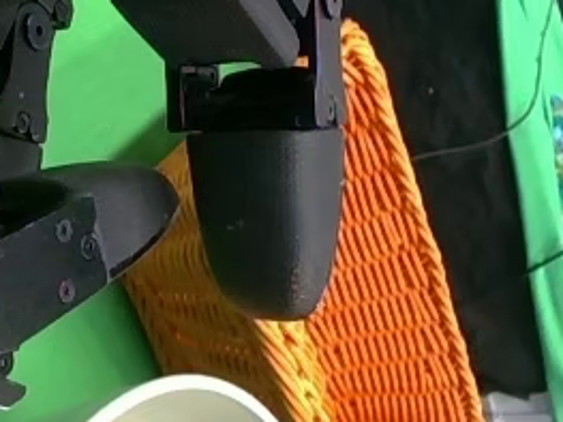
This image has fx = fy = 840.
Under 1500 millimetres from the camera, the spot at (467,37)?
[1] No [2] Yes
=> [2]
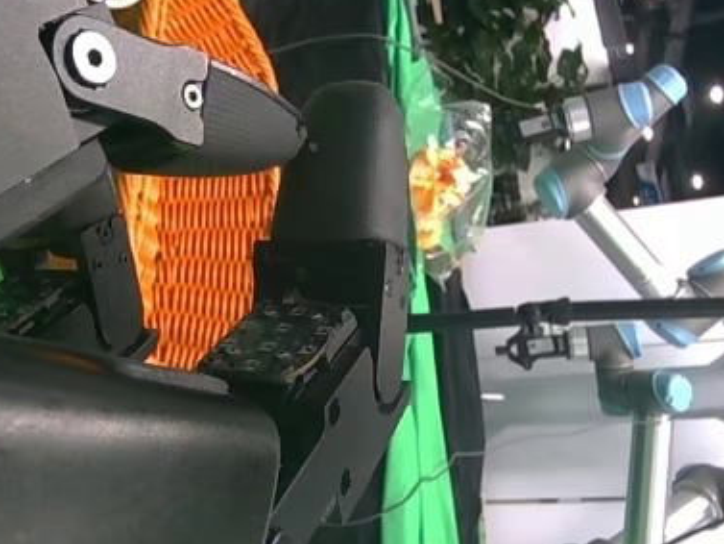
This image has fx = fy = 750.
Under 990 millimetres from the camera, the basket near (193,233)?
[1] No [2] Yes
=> [2]
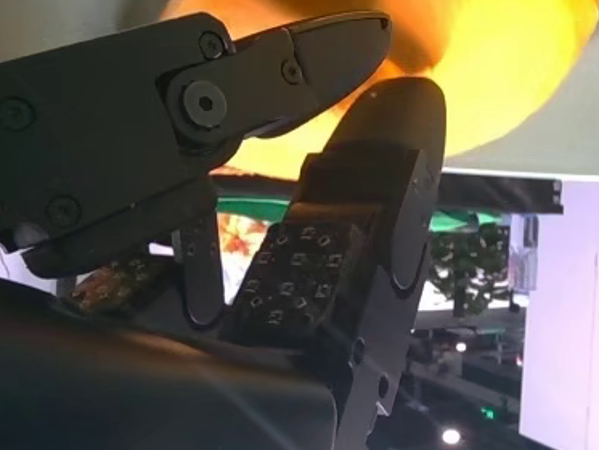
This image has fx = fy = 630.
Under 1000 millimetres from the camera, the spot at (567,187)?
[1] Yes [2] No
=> [2]
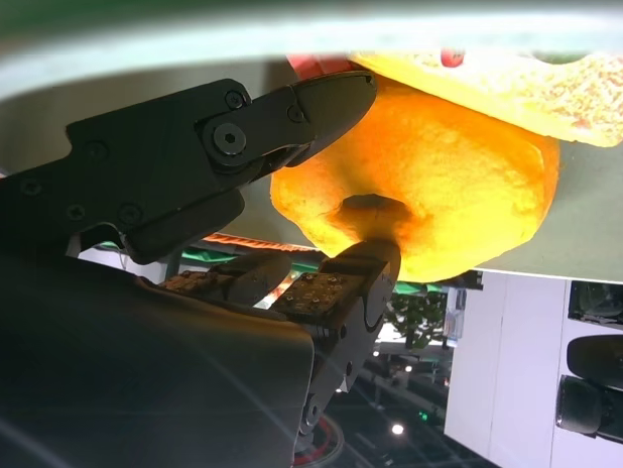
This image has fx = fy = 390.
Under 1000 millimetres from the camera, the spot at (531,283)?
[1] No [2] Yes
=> [1]
